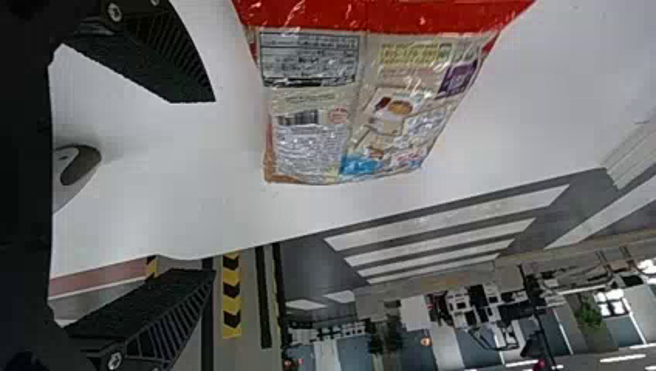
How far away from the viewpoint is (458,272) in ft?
21.407

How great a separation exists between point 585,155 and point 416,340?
46.192 ft

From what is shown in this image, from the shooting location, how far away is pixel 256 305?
100.40 inches

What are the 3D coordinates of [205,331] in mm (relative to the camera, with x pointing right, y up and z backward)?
(-551, -635, -1435)

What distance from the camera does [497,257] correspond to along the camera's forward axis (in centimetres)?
570.0

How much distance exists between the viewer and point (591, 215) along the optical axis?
13.269 ft

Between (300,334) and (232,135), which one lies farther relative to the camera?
(300,334)

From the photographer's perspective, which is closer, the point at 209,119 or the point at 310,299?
the point at 209,119

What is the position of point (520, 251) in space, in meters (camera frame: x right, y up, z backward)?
(3.080, -1.106, -5.493)

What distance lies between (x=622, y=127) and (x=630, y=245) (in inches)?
275.80

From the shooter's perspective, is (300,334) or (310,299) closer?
(310,299)

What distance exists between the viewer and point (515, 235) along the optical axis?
14.440ft

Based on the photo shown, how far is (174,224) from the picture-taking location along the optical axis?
0.505 meters

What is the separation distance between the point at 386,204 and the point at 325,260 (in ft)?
11.832

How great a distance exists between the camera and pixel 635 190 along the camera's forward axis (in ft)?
11.048

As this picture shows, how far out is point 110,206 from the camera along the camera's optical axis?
42.2cm

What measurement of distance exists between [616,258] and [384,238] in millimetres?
4998

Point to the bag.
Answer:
(364, 101)
